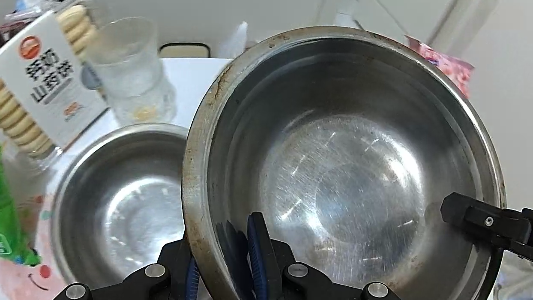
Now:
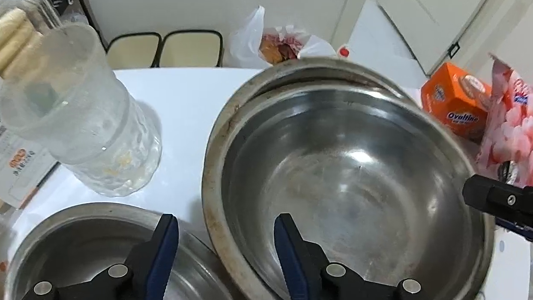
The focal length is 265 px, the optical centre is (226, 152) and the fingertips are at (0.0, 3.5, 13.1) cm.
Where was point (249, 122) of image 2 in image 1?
[244, 81]
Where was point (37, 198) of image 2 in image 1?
[78, 143]
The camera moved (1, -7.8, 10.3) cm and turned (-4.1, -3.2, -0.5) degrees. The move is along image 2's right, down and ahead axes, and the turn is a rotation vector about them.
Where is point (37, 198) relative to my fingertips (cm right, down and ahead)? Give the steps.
In image 1: (78, 143)
Lens distortion: too large to triangulate
Depth ≈ 20.1 cm
Right of the camera ≈ -17.9 cm
Down from the camera ≈ 4.3 cm
From the fingertips = (right, down, depth) - fingertips = (-17.9, 4.3, 20.1) - (0.0, 3.5, 13.1) = (-17.9, 0.8, 7.0) cm
Between the fingers? no
